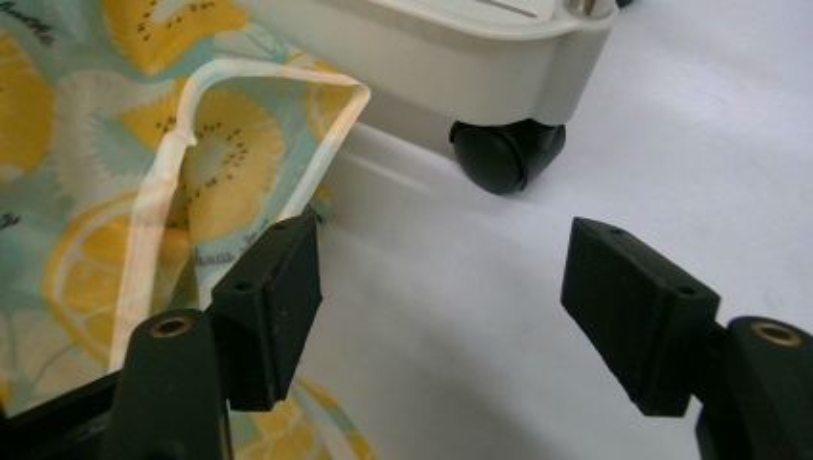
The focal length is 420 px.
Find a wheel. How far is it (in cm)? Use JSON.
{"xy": [503, 154], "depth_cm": 14.7}
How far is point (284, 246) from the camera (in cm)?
8.1
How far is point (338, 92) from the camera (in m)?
0.126
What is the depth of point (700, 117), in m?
0.188
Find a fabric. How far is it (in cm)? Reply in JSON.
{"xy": [177, 119], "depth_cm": 11.5}
